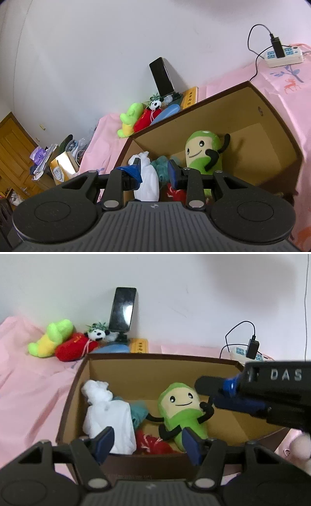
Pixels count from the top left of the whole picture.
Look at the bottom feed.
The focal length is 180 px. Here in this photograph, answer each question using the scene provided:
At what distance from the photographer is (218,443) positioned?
95 millimetres

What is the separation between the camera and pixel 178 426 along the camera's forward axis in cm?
25.9

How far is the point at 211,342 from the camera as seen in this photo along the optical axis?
680mm

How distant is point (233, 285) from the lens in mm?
556

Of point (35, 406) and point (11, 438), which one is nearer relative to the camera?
point (11, 438)

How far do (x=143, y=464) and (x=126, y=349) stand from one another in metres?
0.395

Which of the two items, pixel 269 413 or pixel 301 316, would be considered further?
pixel 301 316

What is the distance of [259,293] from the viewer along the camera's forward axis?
56.6 centimetres

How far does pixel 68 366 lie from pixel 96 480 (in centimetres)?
47.6

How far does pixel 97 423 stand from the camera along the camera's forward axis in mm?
226

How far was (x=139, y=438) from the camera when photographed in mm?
252

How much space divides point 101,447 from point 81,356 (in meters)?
0.461

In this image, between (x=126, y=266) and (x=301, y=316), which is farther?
(x=301, y=316)

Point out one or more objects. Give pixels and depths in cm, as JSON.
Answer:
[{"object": "small panda", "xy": [98, 335], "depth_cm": 53.5}, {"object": "green smiling plush", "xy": [183, 409], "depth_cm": 27.4}, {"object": "stand", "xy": [123, 313], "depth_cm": 55.0}, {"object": "lime-yellow plush", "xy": [51, 337], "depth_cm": 45.9}, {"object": "red plush", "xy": [153, 443], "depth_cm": 24.4}, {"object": "brown cardboard box", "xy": [160, 358], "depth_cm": 33.2}]

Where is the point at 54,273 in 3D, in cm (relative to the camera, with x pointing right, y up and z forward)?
(-35.8, 38.5, 49.4)

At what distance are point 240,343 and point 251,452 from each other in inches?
27.73

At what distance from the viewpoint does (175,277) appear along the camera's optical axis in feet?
1.780

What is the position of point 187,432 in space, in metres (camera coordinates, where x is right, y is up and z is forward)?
(0.023, -0.038, 0.127)
